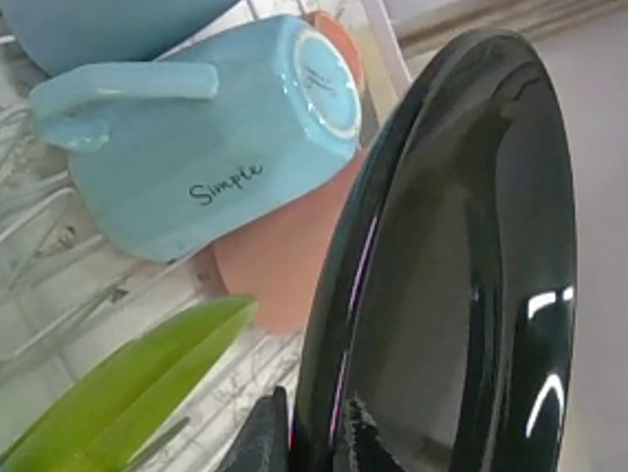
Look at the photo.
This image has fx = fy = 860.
Question: Is the point at (613, 49) more in the foreground than the point at (80, 279)?
Options: Yes | No
Answer: No

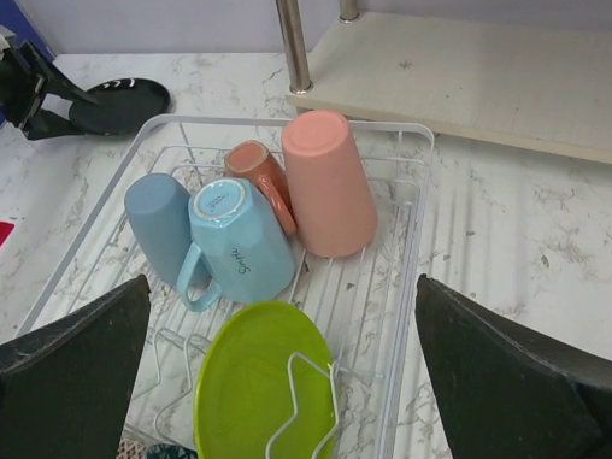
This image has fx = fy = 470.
Question: Is the point at (12, 77) more in the foreground than the point at (335, 312)?
Options: No | Yes
Answer: No

